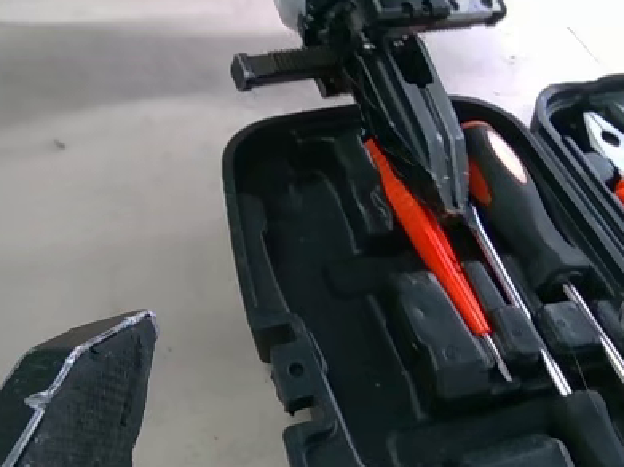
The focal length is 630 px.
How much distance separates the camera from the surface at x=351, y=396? Approx. 200 mm.
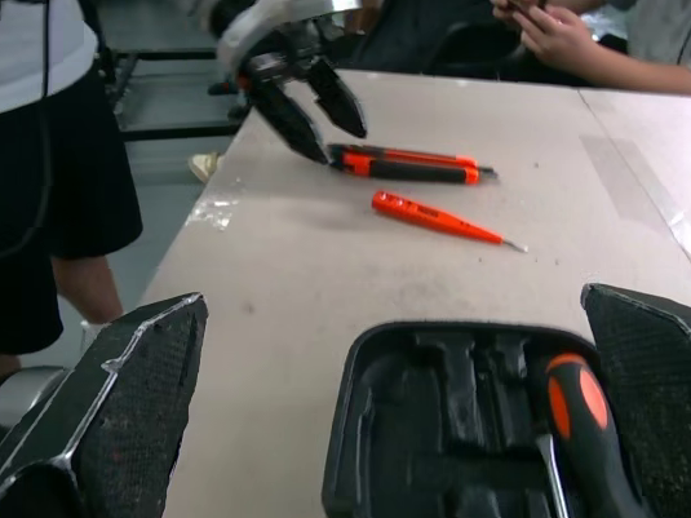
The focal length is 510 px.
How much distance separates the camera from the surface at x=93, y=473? Approx. 60 mm.
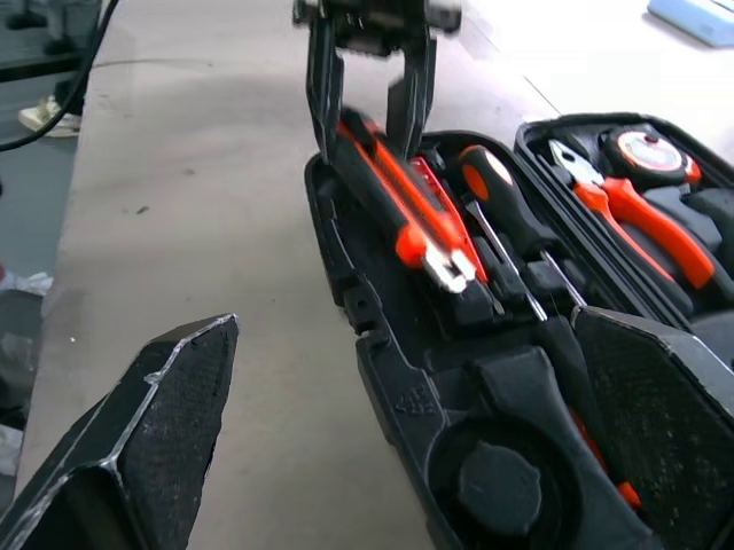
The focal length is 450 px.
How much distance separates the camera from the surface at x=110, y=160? Approx. 298 mm.
